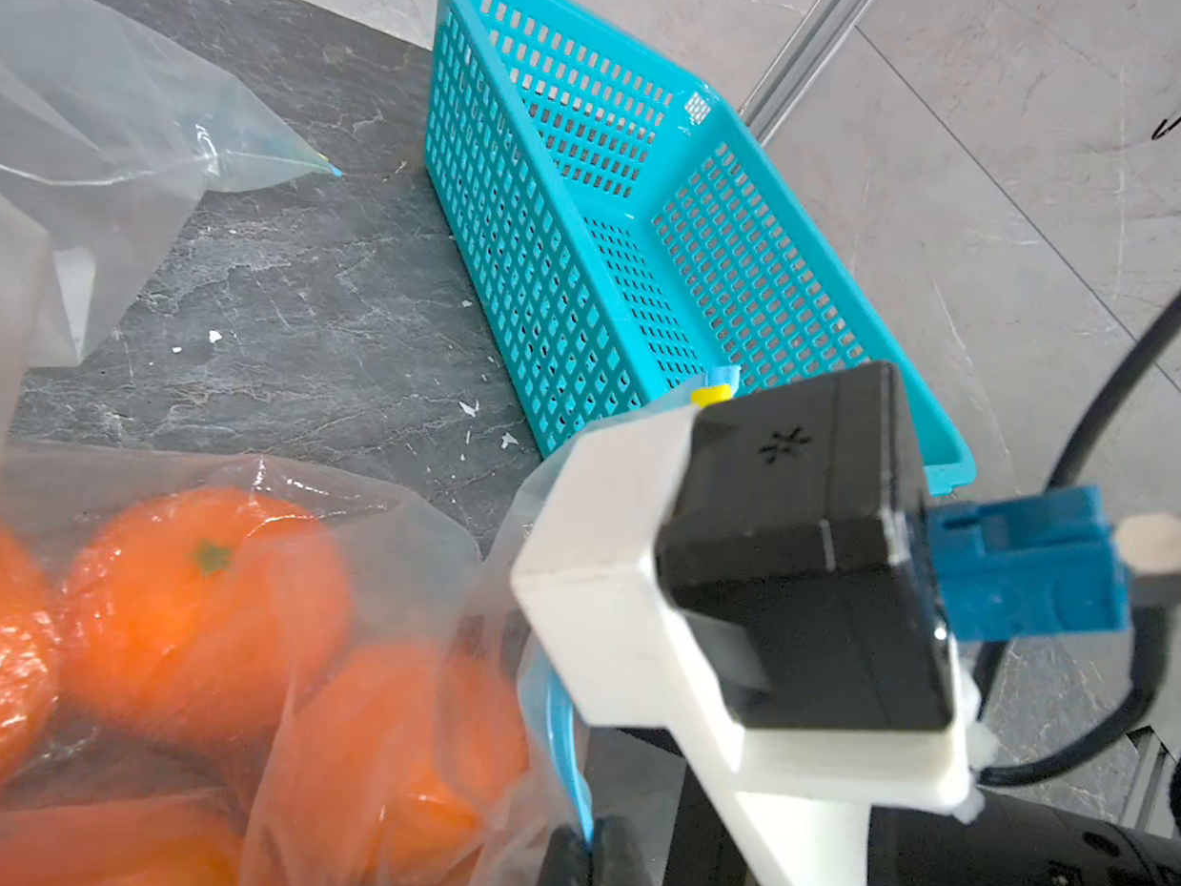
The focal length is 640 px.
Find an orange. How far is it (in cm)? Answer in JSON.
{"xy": [209, 591], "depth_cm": 18.3}
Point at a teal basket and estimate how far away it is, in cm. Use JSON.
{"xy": [647, 257], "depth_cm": 51.8}
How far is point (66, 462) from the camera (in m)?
0.203
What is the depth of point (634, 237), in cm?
52.3
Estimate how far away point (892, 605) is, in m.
0.064
